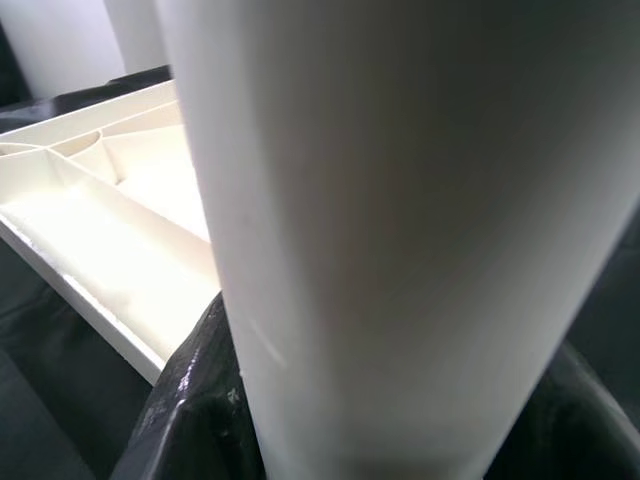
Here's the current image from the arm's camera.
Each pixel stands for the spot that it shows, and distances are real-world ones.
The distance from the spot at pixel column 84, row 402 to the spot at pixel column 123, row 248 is 3.7in.
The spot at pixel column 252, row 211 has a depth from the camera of 2.1in.
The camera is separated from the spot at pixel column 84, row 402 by 6.6in.
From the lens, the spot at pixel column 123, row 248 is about 9.3in away.
